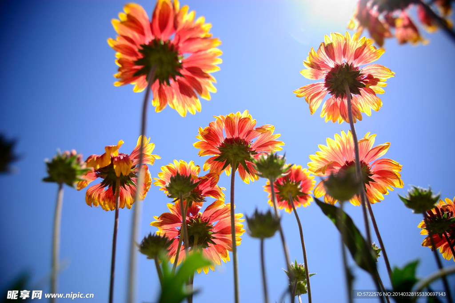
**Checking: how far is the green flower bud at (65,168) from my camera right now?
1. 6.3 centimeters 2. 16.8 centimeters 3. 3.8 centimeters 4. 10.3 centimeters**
2

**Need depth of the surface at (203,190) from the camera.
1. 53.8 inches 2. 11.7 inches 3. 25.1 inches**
2

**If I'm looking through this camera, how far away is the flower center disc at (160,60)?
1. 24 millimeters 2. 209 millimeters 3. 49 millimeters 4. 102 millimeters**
2

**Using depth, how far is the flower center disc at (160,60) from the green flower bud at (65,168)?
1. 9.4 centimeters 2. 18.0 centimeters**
1

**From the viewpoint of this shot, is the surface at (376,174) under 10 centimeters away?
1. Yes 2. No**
2

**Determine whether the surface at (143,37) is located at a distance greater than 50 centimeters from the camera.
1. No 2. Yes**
1

